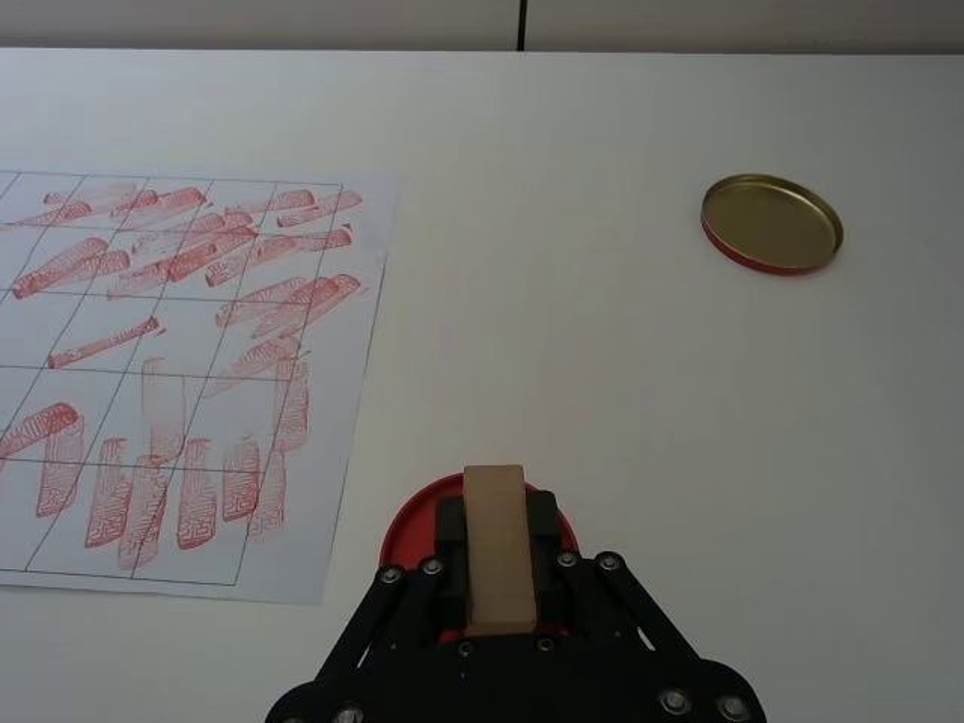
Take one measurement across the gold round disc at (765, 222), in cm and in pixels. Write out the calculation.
Physical size ≈ 7.2 cm
Edges: (702, 202), (839, 247)
Apparent size = √((839 - 702)² + (247 - 202)²) = 144 px
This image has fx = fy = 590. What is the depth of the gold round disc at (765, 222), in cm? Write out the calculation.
Distance from the camera = focal length · physical size / apparent size = 590 · 7.2 / 144 = 29.5 cm
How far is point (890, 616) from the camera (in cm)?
20.1
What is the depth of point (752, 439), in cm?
23.9
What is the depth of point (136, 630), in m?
0.191
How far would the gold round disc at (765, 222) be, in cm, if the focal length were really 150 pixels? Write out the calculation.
Distance from the camera = focal length · physical size / apparent size = 150 · 7.2 / 144 = 7.5 cm
